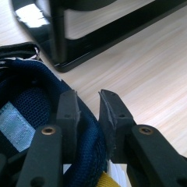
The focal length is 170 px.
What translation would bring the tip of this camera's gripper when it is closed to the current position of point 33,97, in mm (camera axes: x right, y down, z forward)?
(-47, -4, 27)

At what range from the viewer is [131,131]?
0.242 ft

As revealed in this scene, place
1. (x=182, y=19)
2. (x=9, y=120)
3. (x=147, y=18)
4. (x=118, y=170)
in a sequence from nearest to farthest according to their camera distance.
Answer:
(x=9, y=120) → (x=118, y=170) → (x=147, y=18) → (x=182, y=19)

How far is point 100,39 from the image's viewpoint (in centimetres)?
22.5

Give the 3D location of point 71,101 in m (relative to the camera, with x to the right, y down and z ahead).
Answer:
(-0.012, 0.004, 0.090)

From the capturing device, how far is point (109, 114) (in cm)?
8.7

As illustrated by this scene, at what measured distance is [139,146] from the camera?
0.066 meters

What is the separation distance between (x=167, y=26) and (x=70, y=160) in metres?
0.259

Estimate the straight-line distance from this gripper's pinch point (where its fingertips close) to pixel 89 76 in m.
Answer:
0.099

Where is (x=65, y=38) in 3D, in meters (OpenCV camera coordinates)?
(-0.029, -0.056, 0.171)

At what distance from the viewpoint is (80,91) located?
198mm

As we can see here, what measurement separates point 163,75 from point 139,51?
0.045 metres

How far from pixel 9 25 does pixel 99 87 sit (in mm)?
160

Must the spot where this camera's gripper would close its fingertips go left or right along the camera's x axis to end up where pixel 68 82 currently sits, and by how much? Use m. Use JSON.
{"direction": "left", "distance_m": 0.025}

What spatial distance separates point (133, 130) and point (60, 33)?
0.405ft

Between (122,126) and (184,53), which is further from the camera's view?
(184,53)

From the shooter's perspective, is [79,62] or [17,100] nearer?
[17,100]

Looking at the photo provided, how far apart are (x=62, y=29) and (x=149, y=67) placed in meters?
0.124

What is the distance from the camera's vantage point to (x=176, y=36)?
0.258m

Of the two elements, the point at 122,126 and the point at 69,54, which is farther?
the point at 69,54

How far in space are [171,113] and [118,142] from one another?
14.1cm

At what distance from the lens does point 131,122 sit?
0.261 ft

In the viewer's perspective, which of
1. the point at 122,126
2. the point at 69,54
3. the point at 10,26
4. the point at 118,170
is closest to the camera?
the point at 122,126

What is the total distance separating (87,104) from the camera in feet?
0.631

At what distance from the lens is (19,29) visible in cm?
22.9

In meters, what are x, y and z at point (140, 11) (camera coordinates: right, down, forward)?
(0.069, -0.123, 0.262)

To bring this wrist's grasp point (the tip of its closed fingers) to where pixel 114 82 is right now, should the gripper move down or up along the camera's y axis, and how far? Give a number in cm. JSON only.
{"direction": "up", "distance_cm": 2.1}
